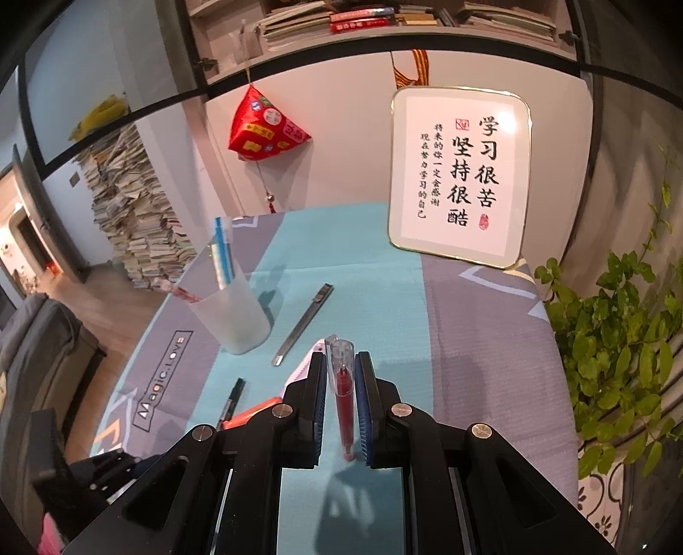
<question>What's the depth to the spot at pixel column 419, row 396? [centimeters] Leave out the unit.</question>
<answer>22</answer>
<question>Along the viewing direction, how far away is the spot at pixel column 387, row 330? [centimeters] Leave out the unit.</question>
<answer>28</answer>
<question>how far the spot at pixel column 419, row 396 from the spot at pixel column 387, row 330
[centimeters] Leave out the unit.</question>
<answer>8</answer>
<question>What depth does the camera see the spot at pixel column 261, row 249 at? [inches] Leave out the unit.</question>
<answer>17</answer>
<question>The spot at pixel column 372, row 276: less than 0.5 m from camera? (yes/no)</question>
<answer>Yes.</answer>
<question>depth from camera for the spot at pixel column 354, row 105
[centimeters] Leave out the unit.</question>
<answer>50</answer>
